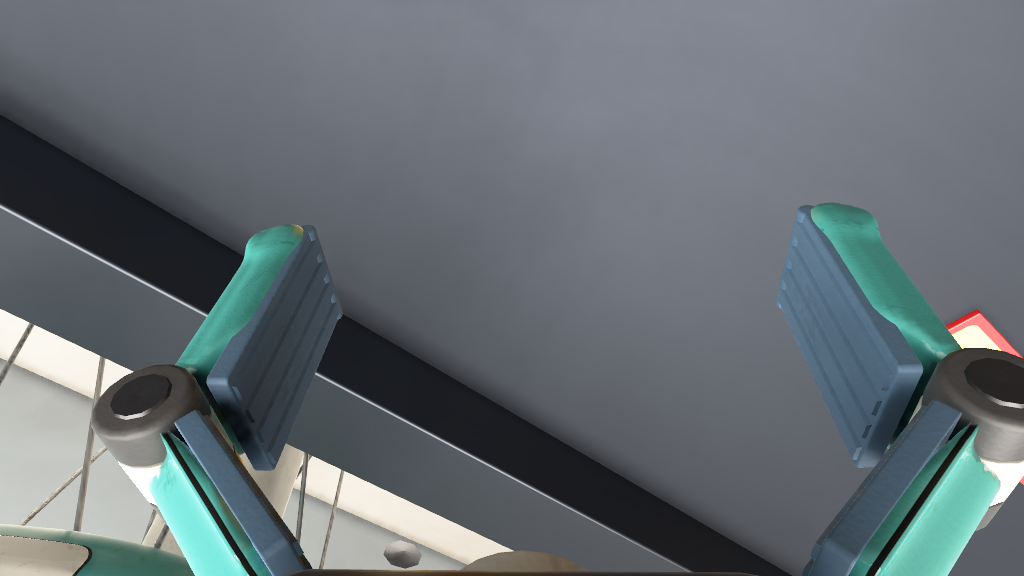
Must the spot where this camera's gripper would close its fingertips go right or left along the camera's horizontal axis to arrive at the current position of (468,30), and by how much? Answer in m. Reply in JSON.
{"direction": "left", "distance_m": 0.027}

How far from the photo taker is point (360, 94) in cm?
29.1

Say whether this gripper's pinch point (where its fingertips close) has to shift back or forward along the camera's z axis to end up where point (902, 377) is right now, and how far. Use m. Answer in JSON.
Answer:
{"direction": "back", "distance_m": 0.045}

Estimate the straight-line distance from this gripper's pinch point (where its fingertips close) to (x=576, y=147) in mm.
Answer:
180

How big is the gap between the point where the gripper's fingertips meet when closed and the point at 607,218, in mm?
199

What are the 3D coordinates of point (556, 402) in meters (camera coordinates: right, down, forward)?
(0.030, 0.076, 0.423)

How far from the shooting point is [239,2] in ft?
0.878

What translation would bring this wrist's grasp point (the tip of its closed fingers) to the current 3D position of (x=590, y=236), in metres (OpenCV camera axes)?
(0.033, -0.021, 0.200)

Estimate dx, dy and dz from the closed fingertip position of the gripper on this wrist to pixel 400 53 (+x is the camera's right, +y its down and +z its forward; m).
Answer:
(-0.057, -0.097, 0.142)

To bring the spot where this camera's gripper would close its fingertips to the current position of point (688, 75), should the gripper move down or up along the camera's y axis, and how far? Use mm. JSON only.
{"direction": "up", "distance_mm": 87}

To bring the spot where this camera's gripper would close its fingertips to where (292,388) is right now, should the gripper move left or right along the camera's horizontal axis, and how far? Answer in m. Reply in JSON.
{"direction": "left", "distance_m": 0.050}

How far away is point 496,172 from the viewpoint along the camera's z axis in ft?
1.031

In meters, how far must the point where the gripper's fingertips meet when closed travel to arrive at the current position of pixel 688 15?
0.178

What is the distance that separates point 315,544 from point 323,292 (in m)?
1.898

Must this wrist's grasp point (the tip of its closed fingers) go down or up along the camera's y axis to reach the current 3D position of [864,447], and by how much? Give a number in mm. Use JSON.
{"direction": "down", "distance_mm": 31}

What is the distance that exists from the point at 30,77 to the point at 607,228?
282 mm

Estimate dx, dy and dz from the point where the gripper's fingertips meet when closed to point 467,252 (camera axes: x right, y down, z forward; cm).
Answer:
(-3.3, -1.3, 21.1)

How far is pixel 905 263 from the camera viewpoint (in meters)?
0.339

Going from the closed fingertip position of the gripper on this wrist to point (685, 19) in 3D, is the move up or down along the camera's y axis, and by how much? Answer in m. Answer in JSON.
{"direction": "up", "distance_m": 0.106}

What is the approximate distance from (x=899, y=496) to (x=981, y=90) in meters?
0.281
